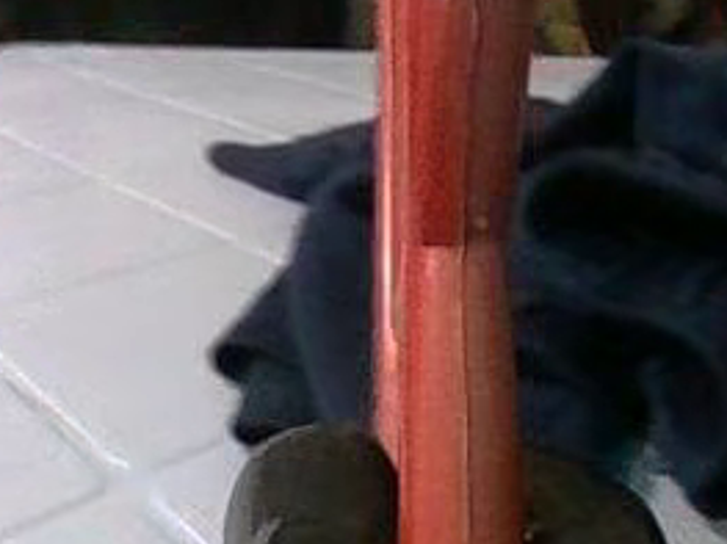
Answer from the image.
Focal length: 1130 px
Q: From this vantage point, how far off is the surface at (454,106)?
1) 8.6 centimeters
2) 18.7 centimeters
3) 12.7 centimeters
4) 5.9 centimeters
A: 1
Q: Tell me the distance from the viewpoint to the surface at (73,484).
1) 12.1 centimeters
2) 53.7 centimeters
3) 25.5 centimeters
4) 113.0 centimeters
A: 3
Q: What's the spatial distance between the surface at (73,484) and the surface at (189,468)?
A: 2.7 centimeters
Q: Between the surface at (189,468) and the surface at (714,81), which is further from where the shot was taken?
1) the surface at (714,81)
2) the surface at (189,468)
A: 1
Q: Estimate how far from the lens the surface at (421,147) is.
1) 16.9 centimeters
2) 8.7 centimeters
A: 2
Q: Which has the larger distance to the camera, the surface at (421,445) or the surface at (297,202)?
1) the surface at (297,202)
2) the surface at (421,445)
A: 1
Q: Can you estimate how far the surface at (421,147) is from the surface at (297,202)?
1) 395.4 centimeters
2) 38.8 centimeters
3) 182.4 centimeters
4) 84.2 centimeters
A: 2
